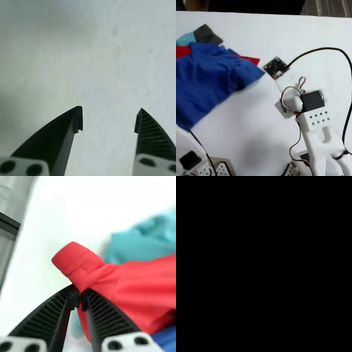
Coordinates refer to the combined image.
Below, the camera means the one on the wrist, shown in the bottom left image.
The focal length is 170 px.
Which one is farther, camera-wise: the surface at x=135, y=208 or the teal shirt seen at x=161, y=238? The surface at x=135, y=208, it's more distant.
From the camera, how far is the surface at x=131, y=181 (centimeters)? Roughly 34.0 centimeters from the viewpoint.
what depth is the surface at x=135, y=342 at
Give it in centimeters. Close to 7.5 centimeters.
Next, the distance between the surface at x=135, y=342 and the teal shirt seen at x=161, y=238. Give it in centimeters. Around 21.0 centimeters, point to point.
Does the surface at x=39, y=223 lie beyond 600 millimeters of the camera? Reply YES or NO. NO.
